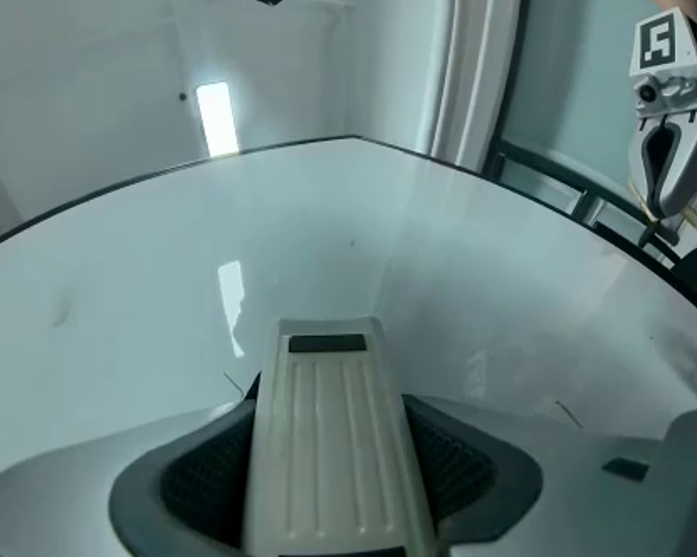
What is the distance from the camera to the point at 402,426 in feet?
0.29

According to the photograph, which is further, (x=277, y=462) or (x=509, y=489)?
(x=277, y=462)

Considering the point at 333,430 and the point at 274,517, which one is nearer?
the point at 274,517

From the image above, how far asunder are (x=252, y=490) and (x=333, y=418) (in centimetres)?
4.0

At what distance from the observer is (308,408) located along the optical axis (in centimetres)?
9.3

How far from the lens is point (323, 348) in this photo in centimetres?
10.9

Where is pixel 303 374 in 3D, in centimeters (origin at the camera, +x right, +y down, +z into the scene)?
(-1.9, 4.1, 10.1)

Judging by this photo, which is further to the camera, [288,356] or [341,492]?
[288,356]

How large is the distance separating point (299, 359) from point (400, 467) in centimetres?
5.9

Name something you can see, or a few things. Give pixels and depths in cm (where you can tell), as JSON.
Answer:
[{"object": "eraser", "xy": [336, 460], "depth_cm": 7.8}, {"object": "whiteboard", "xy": [68, 344]}]

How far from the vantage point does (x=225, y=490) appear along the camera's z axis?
0.07m

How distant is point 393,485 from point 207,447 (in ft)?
0.21

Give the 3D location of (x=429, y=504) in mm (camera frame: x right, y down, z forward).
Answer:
(31, 81, 72)

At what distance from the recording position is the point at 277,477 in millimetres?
72

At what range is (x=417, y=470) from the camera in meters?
0.08

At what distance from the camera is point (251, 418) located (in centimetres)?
8.9

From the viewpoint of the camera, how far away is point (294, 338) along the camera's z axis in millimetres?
111

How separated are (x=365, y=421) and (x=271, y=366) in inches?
1.79
